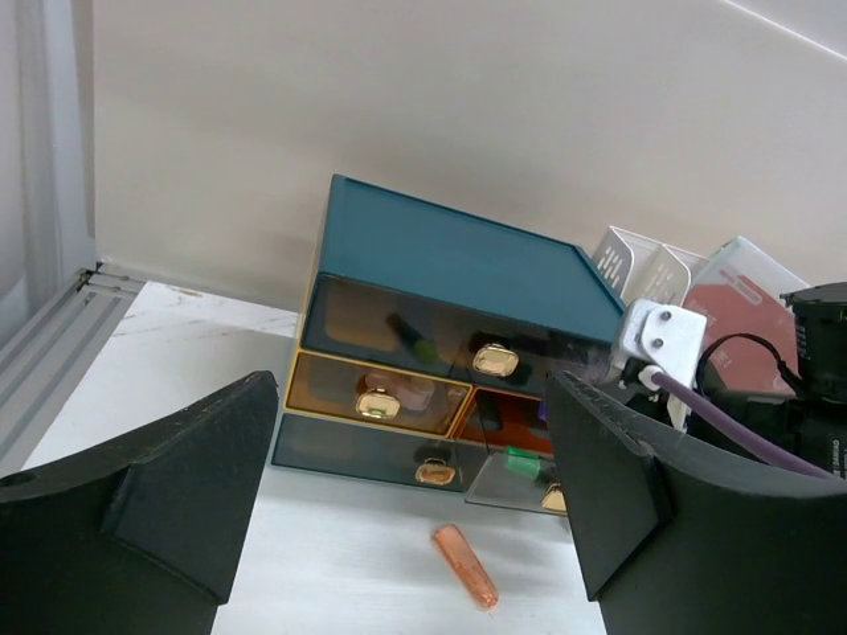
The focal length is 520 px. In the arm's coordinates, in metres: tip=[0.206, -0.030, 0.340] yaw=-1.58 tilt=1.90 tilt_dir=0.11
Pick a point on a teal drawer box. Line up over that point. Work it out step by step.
Teal drawer box: at (430, 290)
Spot straight below the gripper: below the picture
Gap right in the picture ~ 0.044 m
Gap up in the picture ~ 0.268 m
Picture right, in the arm's axes = (cos(yaw), sin(yaw)) = (cos(-1.58), sin(-1.58)) = (-0.009, -1.000)
Picture up, in the arm's axes = (-sin(yaw), cos(yaw)) = (1.000, -0.009)
Move = gap right * picture right + gap up * picture up = 0.044 * (-0.009, -1.000) + 0.268 * (1.000, -0.009) = (0.268, -0.046) m
Target = tip + move = (0.206, -0.030) + (0.268, -0.046) = (0.474, -0.076) m
Distance to move = sqrt(0.268**2 + (-0.046)**2) = 0.272 m
Already lined up (within 0.02 m)? 0.272 >= 0.02, so no
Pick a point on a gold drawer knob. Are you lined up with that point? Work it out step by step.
Gold drawer knob: at (375, 404)
Spot straight below the gripper: below the picture
Gap right in the picture ~ 0.029 m
Gap up in the picture ~ 0.242 m
Picture right, in the arm's axes = (cos(yaw), sin(yaw)) = (cos(-1.58), sin(-1.58)) = (-0.009, -1.000)
Picture up, in the arm's axes = (-sin(yaw), cos(yaw)) = (1.000, -0.009)
Move = gap right * picture right + gap up * picture up = 0.029 * (-0.009, -1.000) + 0.242 * (1.000, -0.009) = (0.242, -0.031) m
Target = tip + move = (0.206, -0.030) + (0.242, -0.031) = (0.448, -0.061) m
Distance to move = sqrt(0.242**2 + (-0.031)**2) = 0.244 m
Lined up (within 0.02 m)? 0.244 >= 0.02, so no
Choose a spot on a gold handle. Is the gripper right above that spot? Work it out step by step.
Gold handle: at (433, 472)
Spot straight below the gripper: below the picture
Gap right in the picture ~ 0.112 m
Gap up in the picture ~ 0.257 m
Picture right, in the arm's axes = (cos(yaw), sin(yaw)) = (cos(-1.58), sin(-1.58)) = (-0.009, -1.000)
Picture up, in the arm's axes = (-sin(yaw), cos(yaw)) = (1.000, -0.009)
Move = gap right * picture right + gap up * picture up = 0.112 * (-0.009, -1.000) + 0.257 * (1.000, -0.009) = (0.256, -0.114) m
Target = tip + move = (0.206, -0.030) + (0.256, -0.114) = (0.462, -0.144) m
Distance to move = sqrt(0.256**2 + (-0.114)**2) = 0.280 m
Lined up (within 0.02 m)? 0.280 >= 0.02, so no
